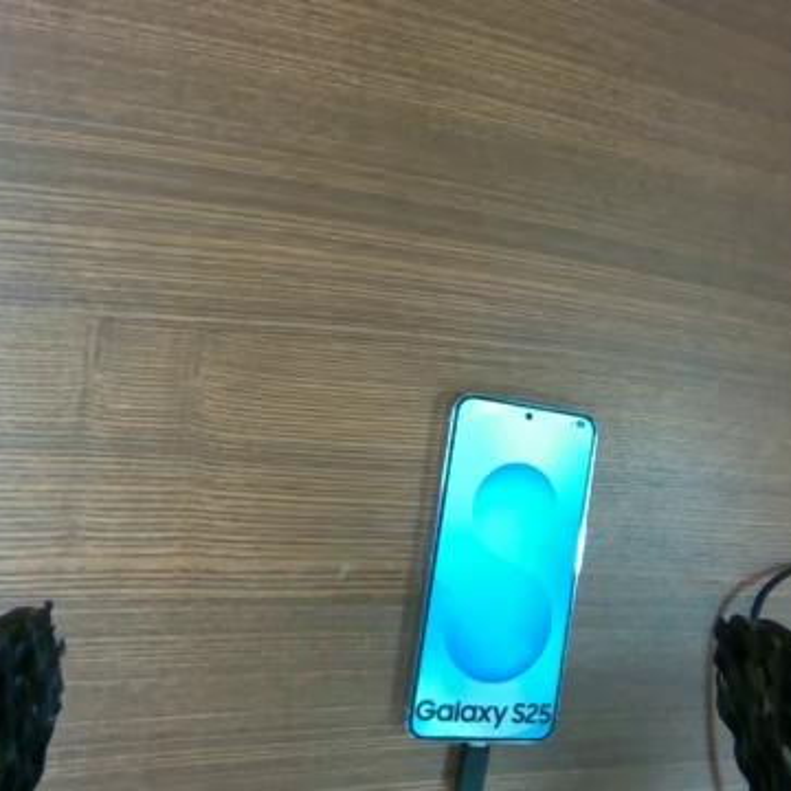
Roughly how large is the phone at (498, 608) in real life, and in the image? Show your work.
True span: about 14.4 cm
Endpoints: (480, 741), (527, 406)
Apparent span = sqrt((527 - 480)^2 + (741 - 406)^2) = 338 px
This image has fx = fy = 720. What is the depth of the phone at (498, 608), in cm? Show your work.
Distance = focal length * true span / apparent span = 720 * 14.4 / 338 = 30.7 cm
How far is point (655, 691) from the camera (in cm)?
34.0
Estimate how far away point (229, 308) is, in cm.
28.0
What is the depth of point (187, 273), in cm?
27.5
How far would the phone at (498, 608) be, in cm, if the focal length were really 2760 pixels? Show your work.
Distance = focal length * true span / apparent span = 2760 * 14.4 / 338 = 117.6 cm
